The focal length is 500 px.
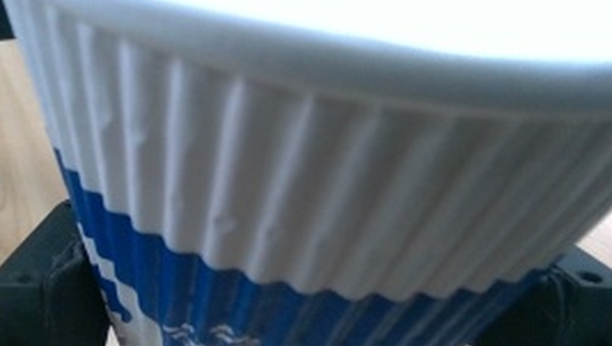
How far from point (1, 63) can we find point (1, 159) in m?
0.159

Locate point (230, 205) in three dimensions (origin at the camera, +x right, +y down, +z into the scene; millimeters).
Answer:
(-7, 3, 43)

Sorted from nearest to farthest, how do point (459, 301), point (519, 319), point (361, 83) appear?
point (361, 83) < point (459, 301) < point (519, 319)

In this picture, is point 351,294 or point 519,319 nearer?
point 351,294

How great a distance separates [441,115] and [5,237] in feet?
0.836

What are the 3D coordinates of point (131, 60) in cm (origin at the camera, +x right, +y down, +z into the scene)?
(-1.3, -0.8, 3.5)

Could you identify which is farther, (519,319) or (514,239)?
(519,319)

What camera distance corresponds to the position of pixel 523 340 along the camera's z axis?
0.078 metres

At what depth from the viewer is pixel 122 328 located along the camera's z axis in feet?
0.217

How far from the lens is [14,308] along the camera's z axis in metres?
0.059

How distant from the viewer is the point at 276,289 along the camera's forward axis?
0.163 feet

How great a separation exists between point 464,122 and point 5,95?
0.398 meters

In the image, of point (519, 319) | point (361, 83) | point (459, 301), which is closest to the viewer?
point (361, 83)

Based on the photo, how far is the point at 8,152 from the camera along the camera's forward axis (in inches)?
11.45

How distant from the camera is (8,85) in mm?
363

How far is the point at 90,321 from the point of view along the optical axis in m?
0.070

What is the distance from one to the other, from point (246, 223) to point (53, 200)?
25.4cm

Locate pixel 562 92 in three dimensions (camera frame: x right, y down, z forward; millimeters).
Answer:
(17, -5, 35)

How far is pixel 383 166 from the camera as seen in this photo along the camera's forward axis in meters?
0.038

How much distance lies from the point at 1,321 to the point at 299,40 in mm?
55

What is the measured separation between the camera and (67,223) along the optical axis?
74 mm
